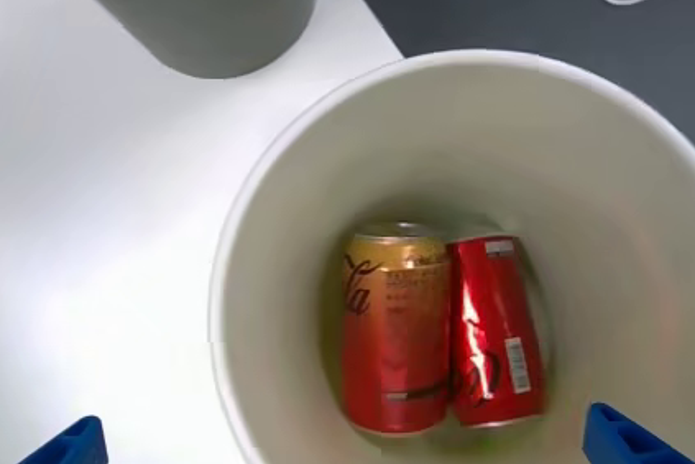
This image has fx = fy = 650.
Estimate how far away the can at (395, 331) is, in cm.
37.5
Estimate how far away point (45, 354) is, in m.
0.49
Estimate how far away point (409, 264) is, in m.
0.37
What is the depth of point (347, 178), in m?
0.33
